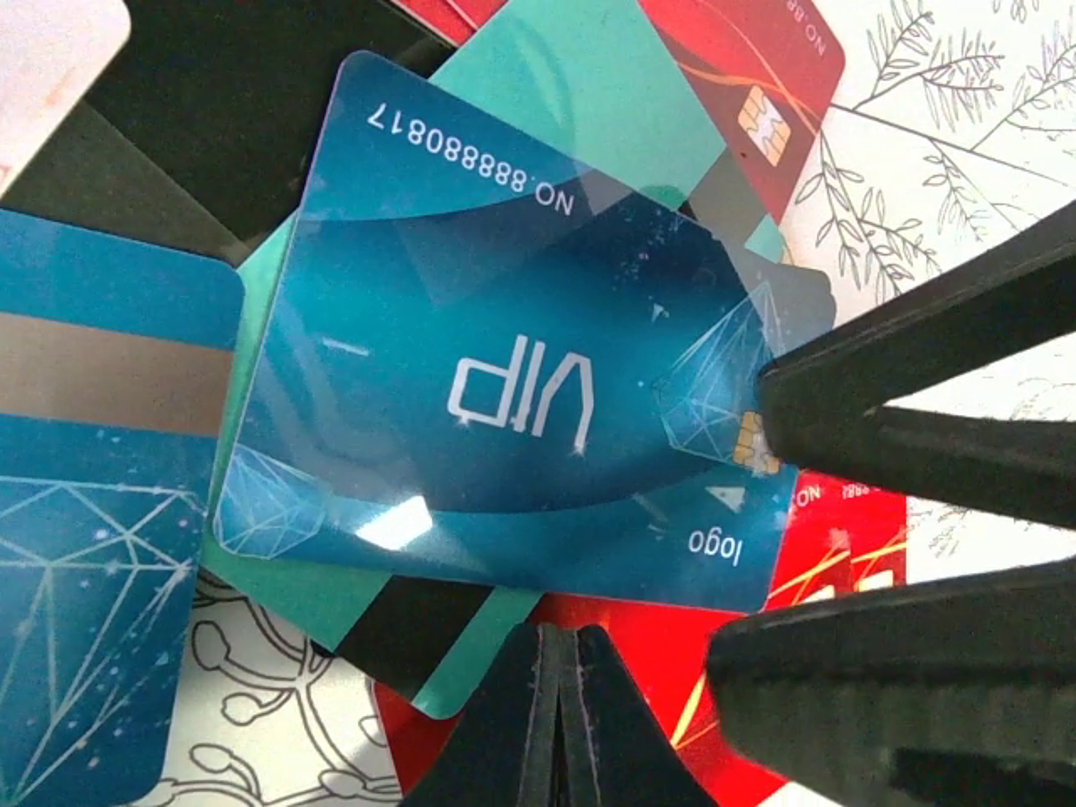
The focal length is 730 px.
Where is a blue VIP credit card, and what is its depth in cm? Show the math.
Position in the image: (500, 424)
Endpoints: (484, 582), (593, 172)
Apparent size = sqrt((593 - 484)^2 + (582 - 172)^2) = 424 px
True size: about 5.4 cm
Distance = focal length * true size / apparent size = 730 * 5.4 / 424 = 9.3 cm
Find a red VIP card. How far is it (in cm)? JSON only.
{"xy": [759, 54], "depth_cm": 11.4}
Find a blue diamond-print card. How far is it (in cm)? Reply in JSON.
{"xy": [36, 335], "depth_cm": 6.4}
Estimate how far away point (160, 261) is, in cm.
6.9
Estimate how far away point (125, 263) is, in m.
0.067
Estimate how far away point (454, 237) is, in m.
0.084
